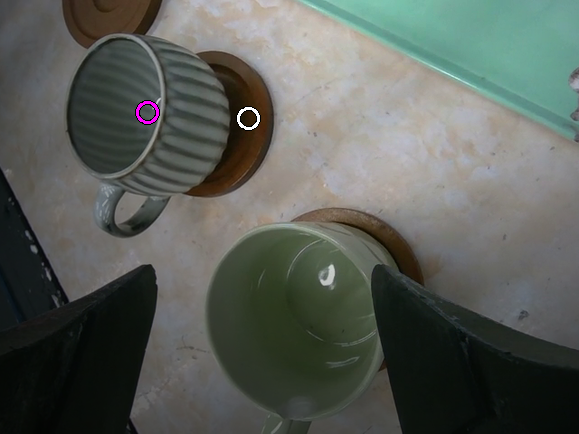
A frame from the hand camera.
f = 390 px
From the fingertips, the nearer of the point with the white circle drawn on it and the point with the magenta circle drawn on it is the point with the white circle drawn on it.
